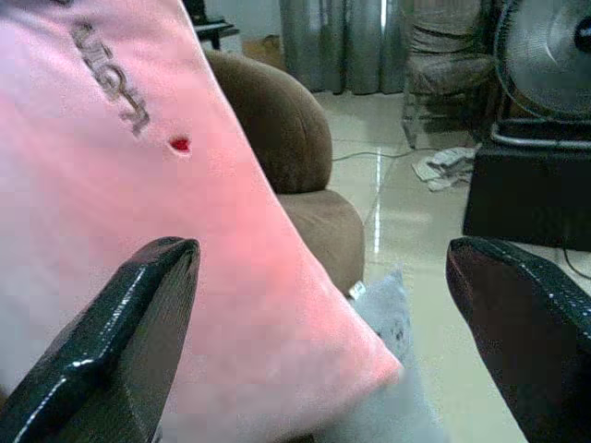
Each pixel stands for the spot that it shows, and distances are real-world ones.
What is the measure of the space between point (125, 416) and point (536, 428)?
76 mm

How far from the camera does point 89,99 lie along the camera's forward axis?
0.200m

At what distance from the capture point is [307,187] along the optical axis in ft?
3.004

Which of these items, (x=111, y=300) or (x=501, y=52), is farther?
(x=501, y=52)

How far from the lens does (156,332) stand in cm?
7.3

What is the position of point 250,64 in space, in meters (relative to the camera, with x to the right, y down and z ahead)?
(-0.100, -0.362, 0.892)

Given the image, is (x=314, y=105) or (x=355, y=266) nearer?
(x=355, y=266)

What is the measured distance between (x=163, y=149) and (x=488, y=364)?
0.191m

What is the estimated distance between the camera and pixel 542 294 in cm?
6.9

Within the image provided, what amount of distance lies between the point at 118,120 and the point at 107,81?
0.80 inches

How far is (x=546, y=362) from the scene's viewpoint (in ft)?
0.228

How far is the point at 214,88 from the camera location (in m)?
0.245

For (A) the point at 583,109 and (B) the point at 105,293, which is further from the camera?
(A) the point at 583,109

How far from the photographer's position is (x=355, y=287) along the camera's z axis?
639 mm

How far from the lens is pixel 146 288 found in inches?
2.75

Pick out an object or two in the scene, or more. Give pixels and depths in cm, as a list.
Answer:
- fan [545,56]: 101.7 cm

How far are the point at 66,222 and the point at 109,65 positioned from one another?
0.306ft

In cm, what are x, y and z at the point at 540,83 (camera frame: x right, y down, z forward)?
(69.6, -37.4, 105.2)
